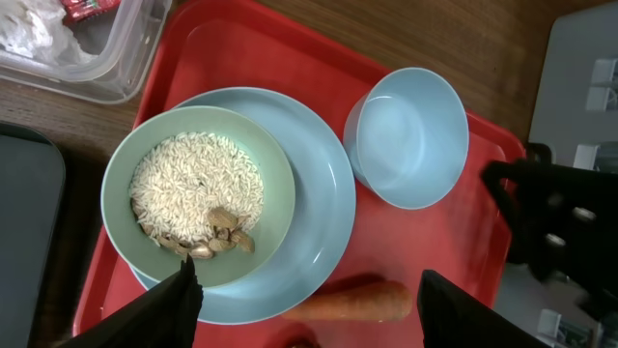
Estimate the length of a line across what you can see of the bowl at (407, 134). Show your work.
Actual span ~ 11.8 cm
Opposite edges: (364, 185), (456, 93)
Apparent span = sqrt((456 - 364)**2 + (185 - 93)**2) = 130 px
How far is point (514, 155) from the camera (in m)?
0.37
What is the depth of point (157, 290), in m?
0.08
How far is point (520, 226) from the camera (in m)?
0.20
